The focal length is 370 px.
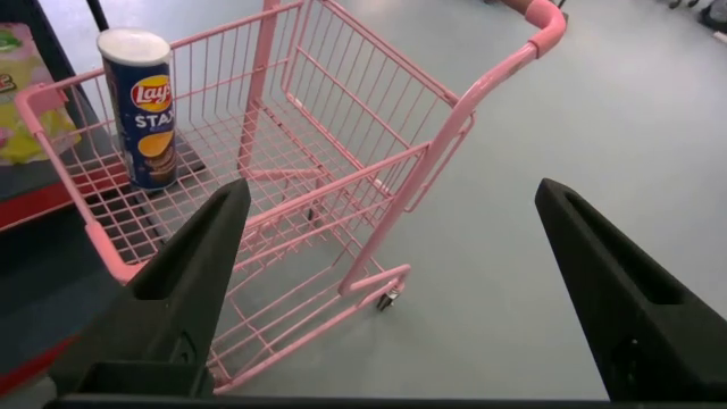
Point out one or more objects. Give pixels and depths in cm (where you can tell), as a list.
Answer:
- grey floor [591, 135]: 185.6 cm
- pink cart [456, 114]
- blue can [135, 108]: 42.6 cm

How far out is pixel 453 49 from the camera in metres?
2.106

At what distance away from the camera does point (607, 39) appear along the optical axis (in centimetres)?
258.8

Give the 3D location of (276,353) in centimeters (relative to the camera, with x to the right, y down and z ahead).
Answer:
(-20.0, 35.1, 91.6)

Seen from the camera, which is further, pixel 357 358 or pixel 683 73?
pixel 683 73

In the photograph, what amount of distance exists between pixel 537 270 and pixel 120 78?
1303 mm

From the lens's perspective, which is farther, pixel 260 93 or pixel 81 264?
pixel 81 264

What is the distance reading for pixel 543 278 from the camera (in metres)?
1.283

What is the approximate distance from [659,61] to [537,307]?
2.394 m

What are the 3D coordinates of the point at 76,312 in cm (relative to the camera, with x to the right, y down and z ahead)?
(-63.1, 23.0, 84.3)

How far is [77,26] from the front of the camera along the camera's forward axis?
5.254ft

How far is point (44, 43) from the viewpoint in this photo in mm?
708

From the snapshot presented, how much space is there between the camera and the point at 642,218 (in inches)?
61.87

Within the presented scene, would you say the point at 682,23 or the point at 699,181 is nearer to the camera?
the point at 699,181

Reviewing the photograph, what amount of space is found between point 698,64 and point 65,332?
3792 millimetres

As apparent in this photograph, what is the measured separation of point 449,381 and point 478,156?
0.918m

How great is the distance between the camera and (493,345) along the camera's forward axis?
1.107m

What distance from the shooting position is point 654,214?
1604 mm
